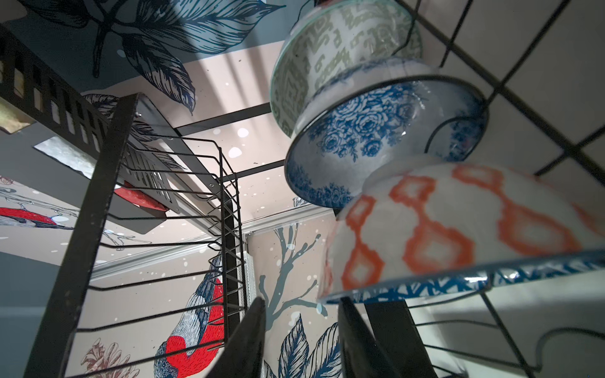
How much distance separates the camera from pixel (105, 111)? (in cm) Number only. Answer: 34.9
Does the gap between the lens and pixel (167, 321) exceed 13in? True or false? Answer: True.
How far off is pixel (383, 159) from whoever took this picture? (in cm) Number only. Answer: 18.6
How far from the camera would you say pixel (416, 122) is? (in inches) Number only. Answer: 6.1
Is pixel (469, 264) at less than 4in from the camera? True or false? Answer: True.
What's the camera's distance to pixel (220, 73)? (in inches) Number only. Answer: 13.3
